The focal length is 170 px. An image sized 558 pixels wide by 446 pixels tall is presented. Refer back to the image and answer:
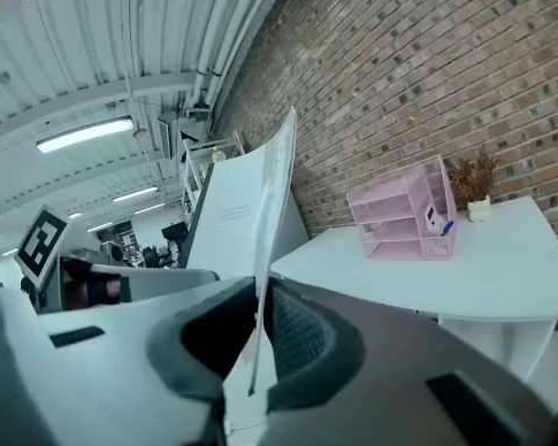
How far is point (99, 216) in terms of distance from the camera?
2.967m

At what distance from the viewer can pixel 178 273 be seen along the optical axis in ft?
0.375

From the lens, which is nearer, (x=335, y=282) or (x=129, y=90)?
(x=335, y=282)

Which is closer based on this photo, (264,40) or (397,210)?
(397,210)

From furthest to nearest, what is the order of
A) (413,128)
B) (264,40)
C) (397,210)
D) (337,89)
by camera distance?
1. (264,40)
2. (337,89)
3. (413,128)
4. (397,210)

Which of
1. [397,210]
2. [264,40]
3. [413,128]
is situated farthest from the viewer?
[264,40]

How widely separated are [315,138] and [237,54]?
51.10 inches

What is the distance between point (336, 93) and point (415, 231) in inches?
33.04

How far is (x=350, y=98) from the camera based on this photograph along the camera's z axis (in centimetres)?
77.8

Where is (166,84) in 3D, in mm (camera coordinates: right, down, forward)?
(-1184, -1440, 1246)

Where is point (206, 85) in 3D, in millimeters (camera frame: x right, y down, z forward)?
(-772, -1480, 1421)

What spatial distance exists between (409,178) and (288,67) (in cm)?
112.5

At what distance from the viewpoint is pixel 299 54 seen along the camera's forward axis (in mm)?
830

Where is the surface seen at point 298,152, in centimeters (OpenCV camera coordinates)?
(15.8, -53.7, 125.6)

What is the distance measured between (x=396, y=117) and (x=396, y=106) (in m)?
0.055

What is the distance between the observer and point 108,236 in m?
3.276

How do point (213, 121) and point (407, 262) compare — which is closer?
point (407, 262)

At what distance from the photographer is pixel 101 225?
3052 millimetres

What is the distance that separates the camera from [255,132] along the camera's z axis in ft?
5.119

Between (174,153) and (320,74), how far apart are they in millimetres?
2914

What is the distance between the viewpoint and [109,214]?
10.235ft

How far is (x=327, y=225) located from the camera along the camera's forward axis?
4.390ft

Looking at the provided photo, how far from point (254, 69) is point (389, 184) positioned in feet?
4.820
